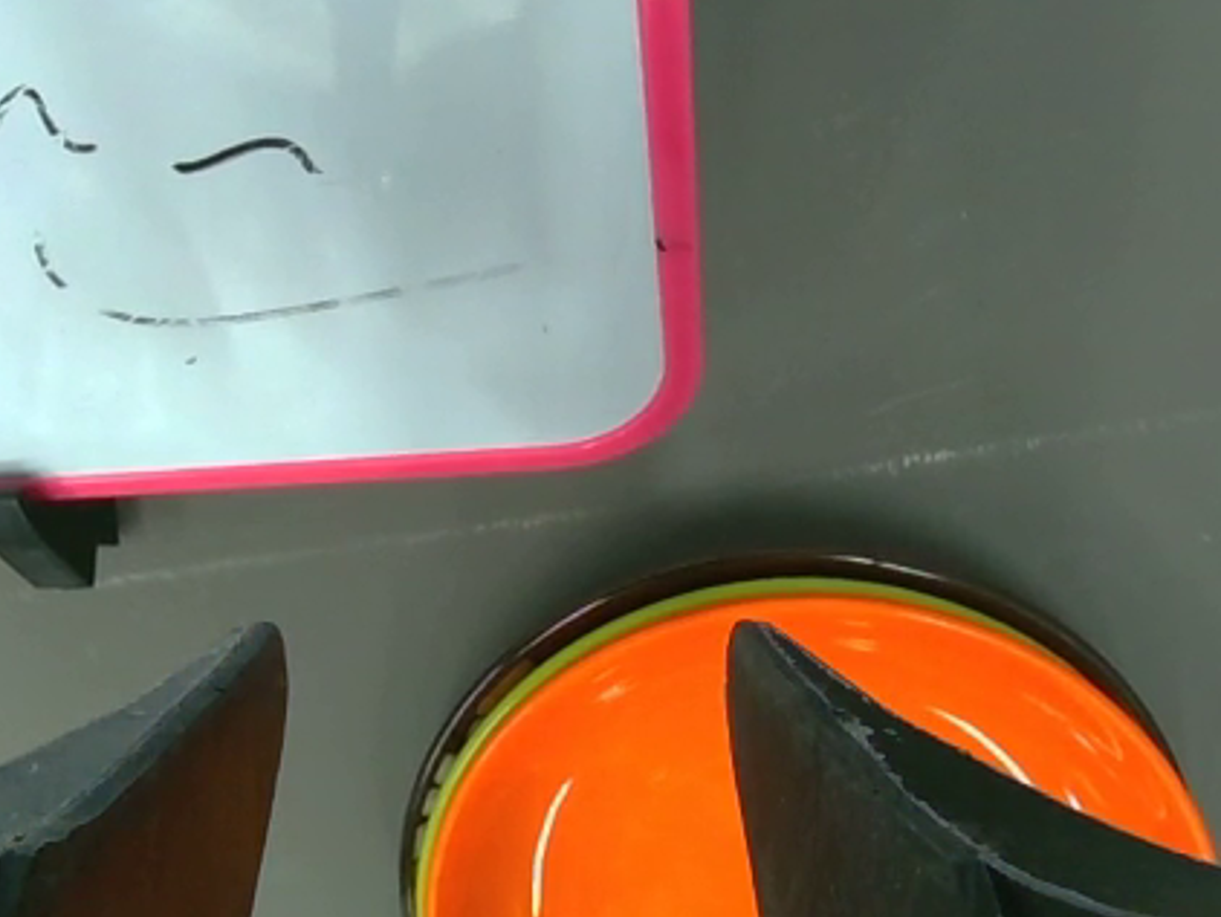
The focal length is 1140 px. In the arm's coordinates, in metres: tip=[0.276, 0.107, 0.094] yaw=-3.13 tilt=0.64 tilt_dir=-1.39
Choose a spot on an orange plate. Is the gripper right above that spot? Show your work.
Orange plate: pixel (649, 889)
Where the gripper would land: (558, 494)
Gap right in the picture: about 0.021 m
Gap up in the picture: about -0.084 m
Picture right, in the arm's axes = (cos(yaw), sin(yaw)) = (cos(-3.13), sin(-3.13)) = (-1.000, -0.012)
Picture up, in the arm's axes = (-sin(yaw), cos(yaw)) = (0.012, -1.000)
Move = gap right * picture right + gap up * picture up = 0.021 * (-1.000, -0.012) + (-0.084) * (0.012, -1.000) = (-0.022, 0.084) m
Target = tip + move = (0.276, 0.107) + (-0.022, 0.084) = (0.254, 0.191) m
Length of the move = sqrt((-0.022)^2 + 0.084^2) = 0.087 m
Lined up (within 0.02 m)? 0.087 >= 0.02, so no
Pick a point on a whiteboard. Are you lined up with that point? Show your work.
Whiteboard: pixel (186, 79)
Where the gripper would land: (558, 494)
Gap right in the picture: about -0.039 m
Gap up in the picture: about 0.070 m
Picture right, in the arm's axes = (cos(yaw), sin(yaw)) = (cos(-3.13), sin(-3.13)) = (-1.000, -0.012)
Picture up, in the arm's axes = (-sin(yaw), cos(yaw)) = (0.012, -1.000)
Move = gap right * picture right + gap up * picture up = -0.039 * (-1.000, -0.012) + 0.070 * (0.012, -1.000) = (0.040, -0.070) m
Target = tip + move = (0.276, 0.107) + (0.040, -0.070) = (0.316, 0.037) m
Length of the move = sqrt(0.040^2 + (-0.070)^2) = 0.081 m
Lined up (within 0.02 m)? 0.081 >= 0.02, so no
